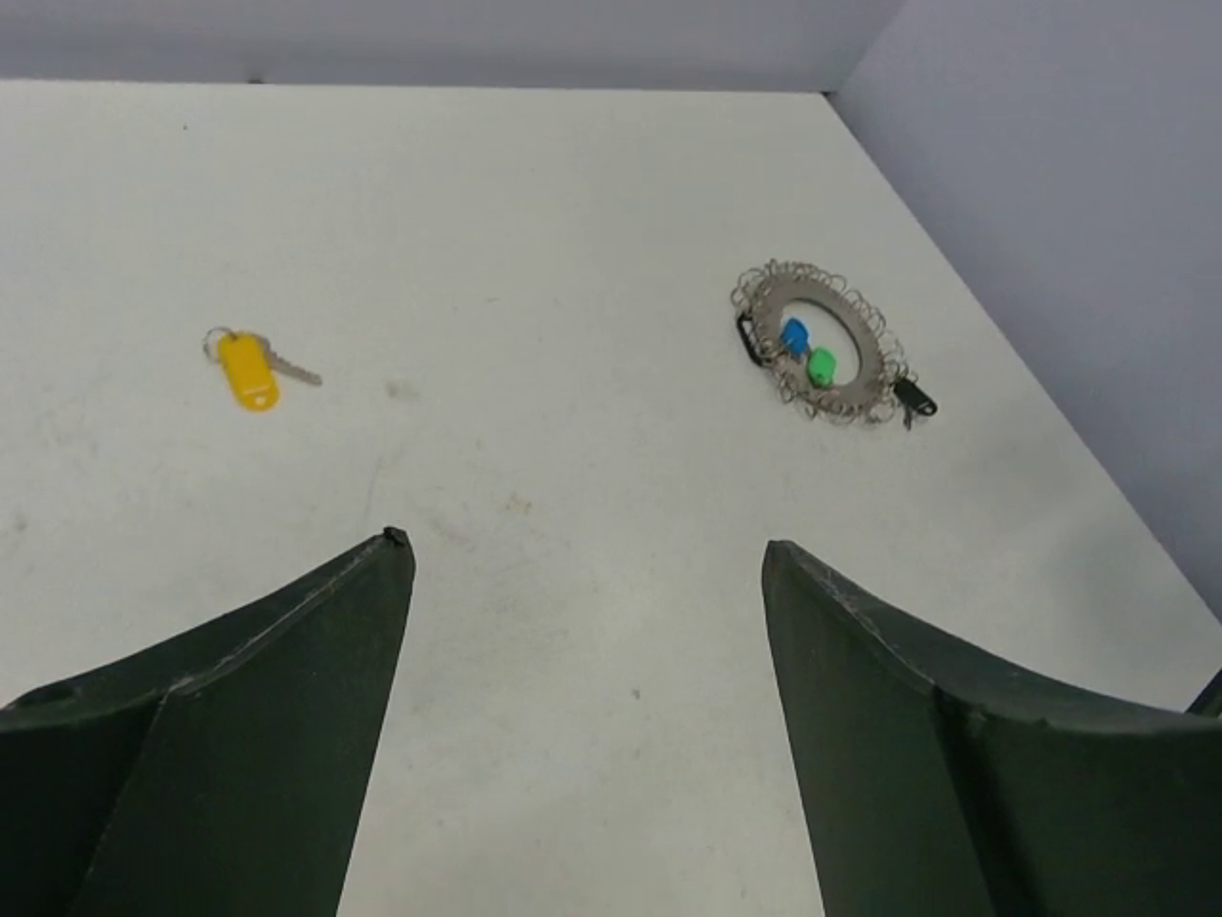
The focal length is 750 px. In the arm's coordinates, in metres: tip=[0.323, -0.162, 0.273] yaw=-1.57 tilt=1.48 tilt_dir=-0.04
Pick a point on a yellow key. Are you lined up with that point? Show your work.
Yellow key: at (239, 354)
Spot straight below the gripper: (375, 780)
Gap right in the image: about -0.114 m
Gap up in the image: about 0.207 m
Image right, in the arm's axes = (cos(yaw), sin(yaw)) = (cos(-1.57), sin(-1.57)) = (0.001, -1.000)
Image up, in the arm's axes = (-sin(yaw), cos(yaw)) = (1.000, 0.001)
Move = gap right * image right + gap up * image up = -0.114 * (0.001, -1.000) + 0.207 * (1.000, 0.001) = (0.207, 0.114) m
Target = tip + move = (0.323, -0.162) + (0.207, 0.114) = (0.530, -0.048) m
Distance to move = sqrt(0.207^2 + 0.114^2) = 0.236 m
Lined up (within 0.02 m)? 0.236 >= 0.02, so no
